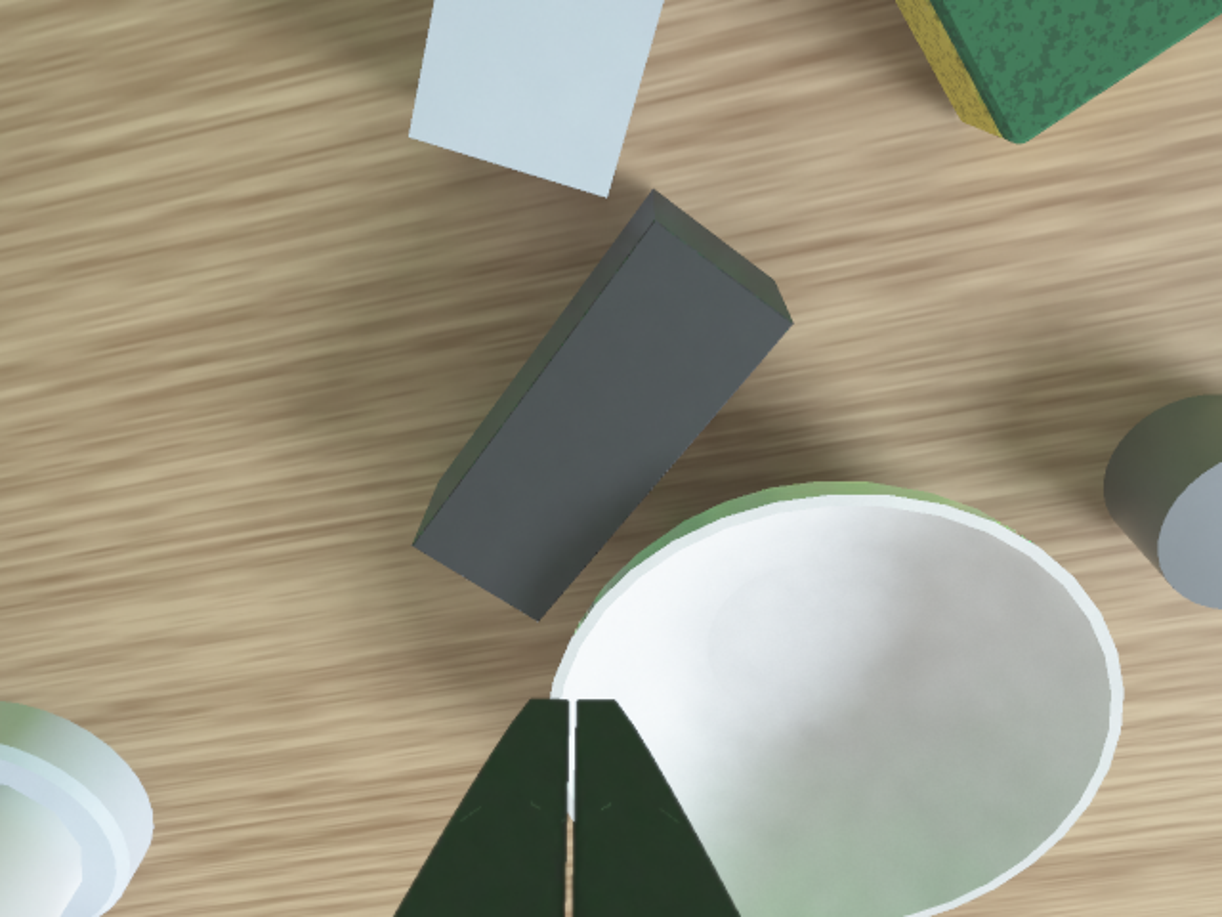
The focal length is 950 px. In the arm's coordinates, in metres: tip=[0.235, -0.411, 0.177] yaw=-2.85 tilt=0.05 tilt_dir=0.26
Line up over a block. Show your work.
Block: pixel (602, 407)
Where the gripper would land: (597, 474)
Error right in the picture ≈ 0.001 m
Error up in the picture ≈ 0.017 m
Picture right, in the arm's axes = (cos(yaw), sin(yaw)) = (cos(-2.85), sin(-2.85)) = (-0.958, -0.287)
Picture up, in the arm's axes = (-sin(yaw), cos(yaw)) = (0.287, -0.958)
Move = error right * picture right + error up * picture up = 0.001 * (-0.958, -0.287) + 0.017 * (0.287, -0.958) = (0.004, -0.017) m
New position = tip + move = (0.235, -0.411) + (0.004, -0.017) = (0.239, -0.428) m
Distance to move = sqrt(0.004^2 + (-0.017)^2) = 0.017 m
Lined up before the move (within 0.02 m)? 0.017 < 0.02, so yes
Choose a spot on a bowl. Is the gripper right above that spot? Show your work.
Bowl: pixel (856, 694)
Where the gripper would land: (597, 474)
Error right in the picture ≈ 0.081 m
Error up in the picture ≈ -0.088 m
Picture right, in the arm's axes = (cos(yaw), sin(yaw)) = (cos(-2.85), sin(-2.85)) = (-0.958, -0.287)
Picture up, in the arm's axes = (-sin(yaw), cos(yaw)) = (0.287, -0.958)
Move = error right * picture right + error up * picture up = 0.081 * (-0.958, -0.287) + (-0.088) * (0.287, -0.958) = (-0.103, 0.061) m
New position = tip + move = (0.235, -0.411) + (-0.103, 0.061) = (0.132, -0.350) m
Distance to move = sqrt((-0.103)^2 + 0.061^2) = 0.120 m
Lined up (within 0.02 m)? 0.120 >= 0.02, so no
